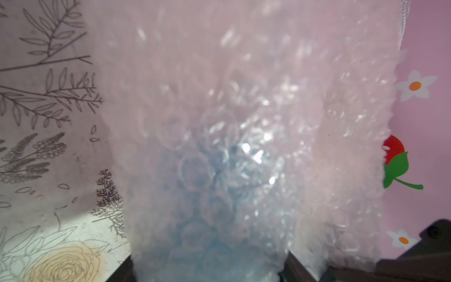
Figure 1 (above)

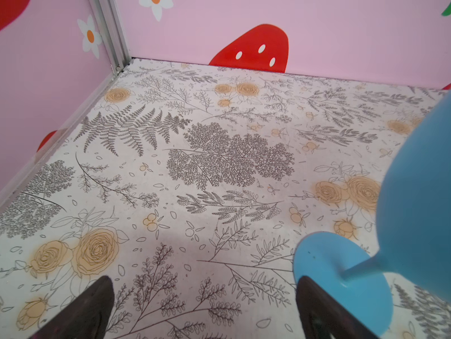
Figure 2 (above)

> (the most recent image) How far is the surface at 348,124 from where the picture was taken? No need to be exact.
27 centimetres
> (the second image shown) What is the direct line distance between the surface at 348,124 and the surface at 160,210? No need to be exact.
26 centimetres
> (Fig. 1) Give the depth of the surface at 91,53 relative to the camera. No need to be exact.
9 centimetres
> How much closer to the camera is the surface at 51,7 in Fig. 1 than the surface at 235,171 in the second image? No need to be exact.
14 centimetres
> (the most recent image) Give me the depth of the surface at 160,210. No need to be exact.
18 centimetres
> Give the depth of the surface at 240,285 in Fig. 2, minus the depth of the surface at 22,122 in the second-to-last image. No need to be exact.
7 centimetres
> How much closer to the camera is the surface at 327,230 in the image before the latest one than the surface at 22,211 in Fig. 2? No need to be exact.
7 centimetres
